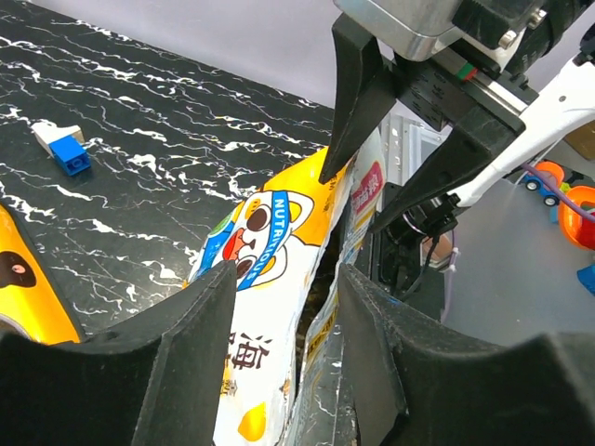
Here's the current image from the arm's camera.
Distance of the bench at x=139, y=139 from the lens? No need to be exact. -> approximately 57 centimetres
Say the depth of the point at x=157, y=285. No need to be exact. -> approximately 47 centimetres
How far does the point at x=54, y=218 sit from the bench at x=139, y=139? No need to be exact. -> approximately 18 centimetres
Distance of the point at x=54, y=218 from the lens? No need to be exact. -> approximately 47 centimetres
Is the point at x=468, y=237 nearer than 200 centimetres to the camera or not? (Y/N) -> Y
